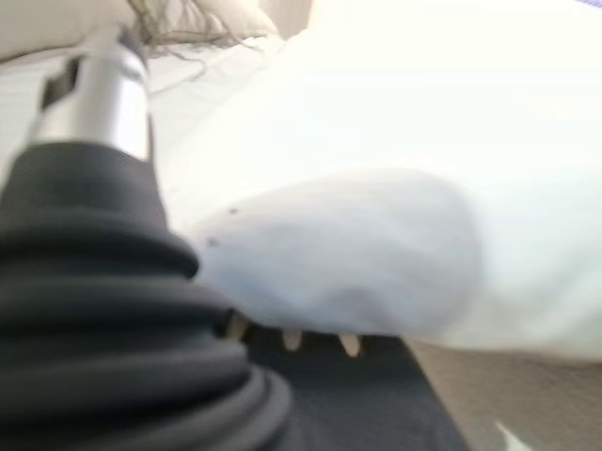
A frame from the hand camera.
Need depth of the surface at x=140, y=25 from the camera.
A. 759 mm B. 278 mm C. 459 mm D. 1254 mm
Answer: A
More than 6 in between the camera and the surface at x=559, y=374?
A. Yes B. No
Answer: A
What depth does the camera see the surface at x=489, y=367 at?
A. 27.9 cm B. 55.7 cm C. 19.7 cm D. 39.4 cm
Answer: C
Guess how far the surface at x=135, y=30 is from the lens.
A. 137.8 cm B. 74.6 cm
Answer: B
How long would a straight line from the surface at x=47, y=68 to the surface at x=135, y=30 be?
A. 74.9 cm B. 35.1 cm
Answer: B
